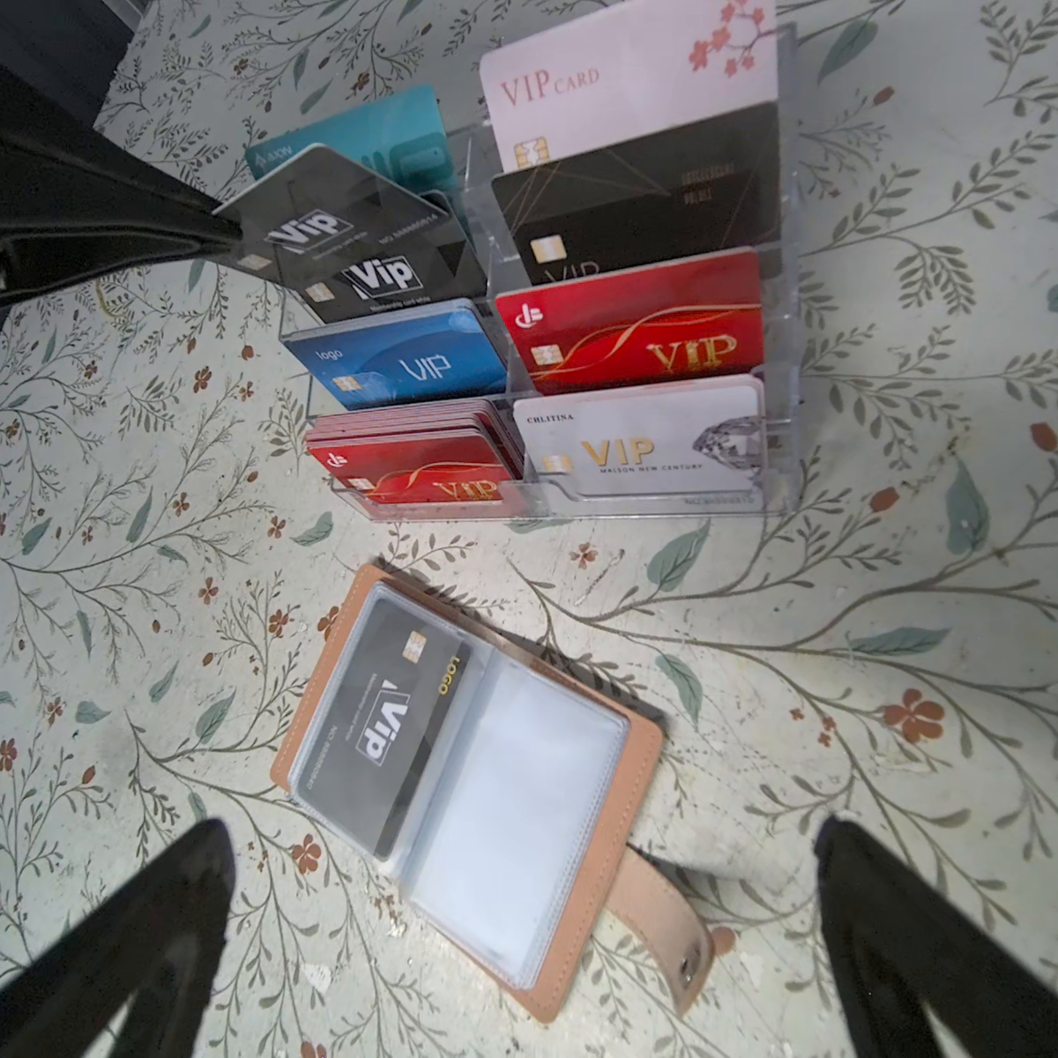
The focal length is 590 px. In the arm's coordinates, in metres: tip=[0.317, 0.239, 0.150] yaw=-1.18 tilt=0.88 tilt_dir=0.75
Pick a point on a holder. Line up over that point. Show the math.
Holder: pixel (639, 750)
Where the gripper would land: (673, 788)
Gap right in the image ~ -0.009 m
Gap up in the image ~ 0.011 m
Image right, in the arm's axes = (cos(yaw), sin(yaw)) = (cos(-1.18), sin(-1.18)) = (0.381, -0.925)
Image up, in the arm's axes = (-sin(yaw), cos(yaw)) = (0.925, 0.381)
Move = gap right * image right + gap up * image up = -0.009 * (0.381, -0.925) + 0.011 * (0.925, 0.381) = (0.007, 0.013) m
Goal = tip + move = (0.317, 0.239) + (0.007, 0.013) = (0.324, 0.252) m
Distance to move = sqrt(0.007**2 + 0.013**2) = 0.015 m
Lined up to begin with (within 0.02 m)? 0.015 < 0.02, so yes
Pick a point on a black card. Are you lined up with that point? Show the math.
Black card: pixel (344, 205)
Where the gripper would land: (673, 788)
Gap right in the image ~ -0.071 m
Gap up in the image ~ 0.171 m
Image right, in the arm's axes = (cos(yaw), sin(yaw)) = (cos(-1.18), sin(-1.18)) = (0.381, -0.925)
Image up, in the arm's axes = (-sin(yaw), cos(yaw)) = (0.925, 0.381)
Move = gap right * image right + gap up * image up = -0.071 * (0.381, -0.925) + 0.171 * (0.925, 0.381) = (0.131, 0.131) m
Goal = tip + move = (0.317, 0.239) + (0.131, 0.131) = (0.448, 0.370) m
Distance to move = sqrt(0.131**2 + 0.131**2) = 0.185 m
Lined up (within 0.02 m)? 0.185 >= 0.02, so no
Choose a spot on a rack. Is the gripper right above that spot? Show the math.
Rack: pixel (780, 439)
Where the gripper would land: (673, 788)
Gap right in the image ~ 0.053 m
Gap up in the image ~ 0.116 m
Image right, in the arm's axes = (cos(yaw), sin(yaw)) = (cos(-1.18), sin(-1.18)) = (0.381, -0.925)
Image up, in the arm's axes = (-sin(yaw), cos(yaw)) = (0.925, 0.381)
Move = gap right * image right + gap up * image up = 0.053 * (0.381, -0.925) + 0.116 * (0.925, 0.381) = (0.127, -0.005) m
Goal = tip + move = (0.317, 0.239) + (0.127, -0.005) = (0.444, 0.234) m
Distance to move = sqrt(0.127**2 + (-0.005)**2) = 0.127 m
Lined up (within 0.02 m)? 0.127 >= 0.02, so no
